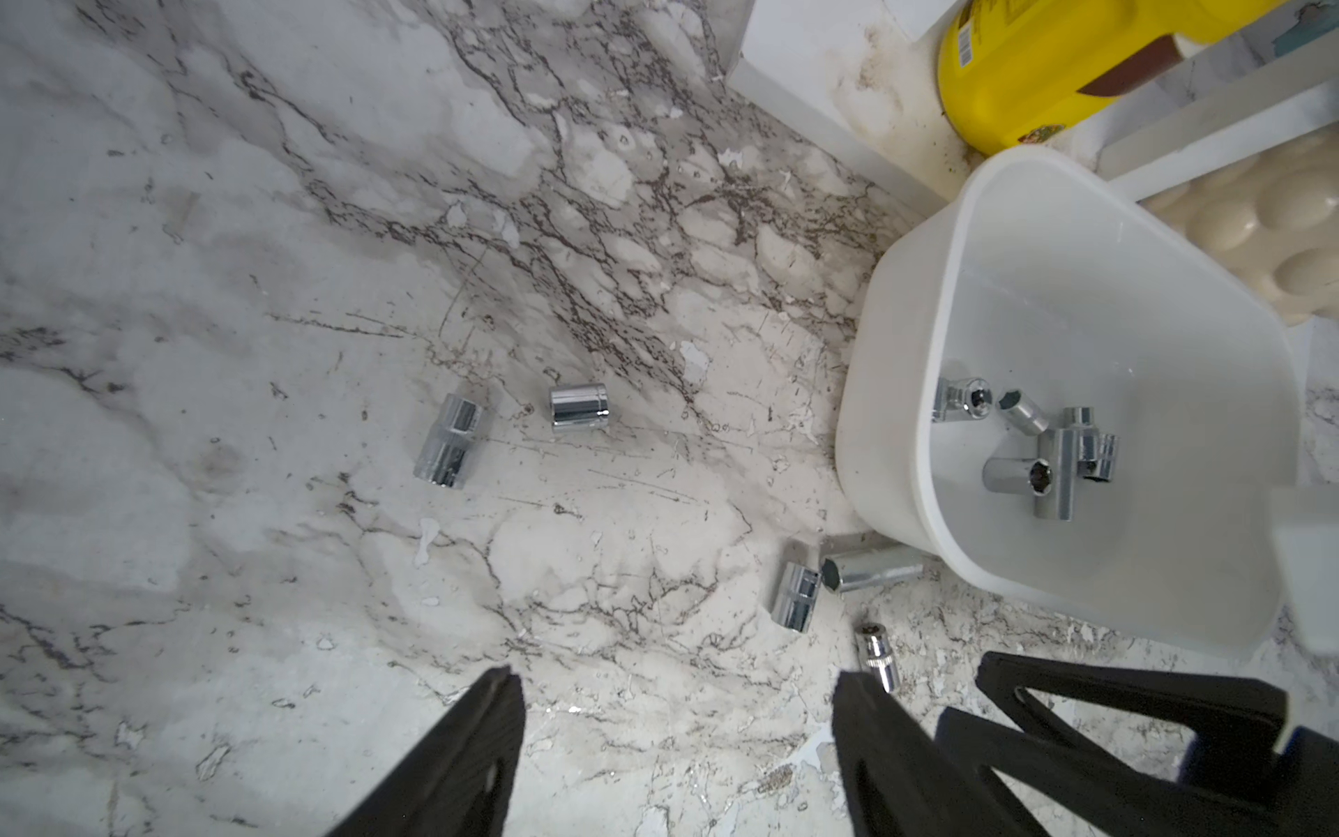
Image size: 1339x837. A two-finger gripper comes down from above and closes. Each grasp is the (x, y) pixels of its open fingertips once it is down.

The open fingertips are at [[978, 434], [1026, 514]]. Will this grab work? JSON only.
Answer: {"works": true}

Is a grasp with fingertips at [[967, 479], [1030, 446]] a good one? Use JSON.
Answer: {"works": true}

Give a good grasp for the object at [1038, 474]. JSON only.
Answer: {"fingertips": [[1001, 514], [1004, 436]]}

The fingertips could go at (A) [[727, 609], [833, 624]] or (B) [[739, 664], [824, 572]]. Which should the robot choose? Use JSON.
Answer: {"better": "A", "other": "blocked"}

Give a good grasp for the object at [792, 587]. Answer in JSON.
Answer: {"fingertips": [[734, 568], [835, 622]]}

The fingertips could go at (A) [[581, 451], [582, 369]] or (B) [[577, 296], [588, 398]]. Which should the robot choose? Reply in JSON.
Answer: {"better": "A", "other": "finger_hits_object"}

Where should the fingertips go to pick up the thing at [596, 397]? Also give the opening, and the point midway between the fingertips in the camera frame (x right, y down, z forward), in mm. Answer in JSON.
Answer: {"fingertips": [[575, 359], [579, 461]], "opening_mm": 38, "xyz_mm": [-39, -6, 185]}

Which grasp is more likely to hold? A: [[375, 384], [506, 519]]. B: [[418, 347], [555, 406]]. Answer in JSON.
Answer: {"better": "A", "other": "misses"}

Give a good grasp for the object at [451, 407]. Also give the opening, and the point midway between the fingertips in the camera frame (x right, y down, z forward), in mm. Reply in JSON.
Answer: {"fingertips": [[401, 420], [503, 459]], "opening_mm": 37, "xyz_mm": [-81, 5, 171]}

